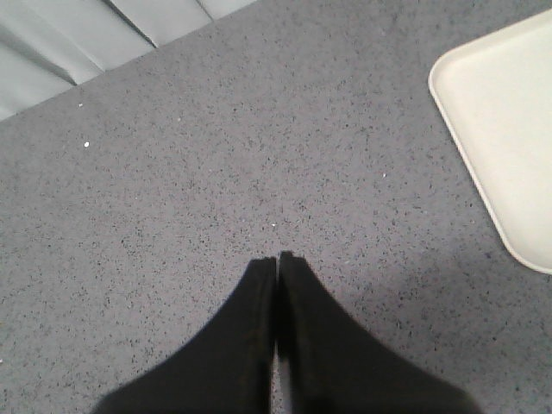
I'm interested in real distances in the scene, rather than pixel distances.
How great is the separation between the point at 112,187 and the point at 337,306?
47.7cm

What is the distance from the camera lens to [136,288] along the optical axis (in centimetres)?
44.0

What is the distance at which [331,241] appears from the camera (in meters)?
0.383

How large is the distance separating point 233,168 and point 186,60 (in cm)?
19.6

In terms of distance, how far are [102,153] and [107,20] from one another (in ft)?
0.561

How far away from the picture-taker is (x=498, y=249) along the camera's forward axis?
12.97 inches

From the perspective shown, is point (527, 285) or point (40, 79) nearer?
point (527, 285)

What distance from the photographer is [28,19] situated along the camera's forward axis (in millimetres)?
531

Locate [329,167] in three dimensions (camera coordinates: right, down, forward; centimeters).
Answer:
(5.3, -2.0, 41.7)

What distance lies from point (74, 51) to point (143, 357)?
1.376 ft

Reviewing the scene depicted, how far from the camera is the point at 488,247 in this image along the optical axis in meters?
0.333

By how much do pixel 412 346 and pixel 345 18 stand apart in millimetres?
360

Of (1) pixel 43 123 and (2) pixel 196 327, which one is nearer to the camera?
(2) pixel 196 327

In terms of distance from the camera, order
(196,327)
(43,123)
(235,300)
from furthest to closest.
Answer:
1. (43,123)
2. (196,327)
3. (235,300)

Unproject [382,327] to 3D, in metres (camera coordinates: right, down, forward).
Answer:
(0.084, 0.111, 0.337)

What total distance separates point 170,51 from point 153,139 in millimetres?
142

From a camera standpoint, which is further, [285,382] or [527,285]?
[527,285]

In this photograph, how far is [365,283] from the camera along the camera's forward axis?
0.356 metres

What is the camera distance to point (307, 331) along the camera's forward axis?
79 mm

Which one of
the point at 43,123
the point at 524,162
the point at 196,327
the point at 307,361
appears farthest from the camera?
the point at 43,123

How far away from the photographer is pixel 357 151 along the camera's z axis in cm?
41.3

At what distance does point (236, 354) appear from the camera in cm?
7.1

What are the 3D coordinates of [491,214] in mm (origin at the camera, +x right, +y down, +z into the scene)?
(165, 20, 329)
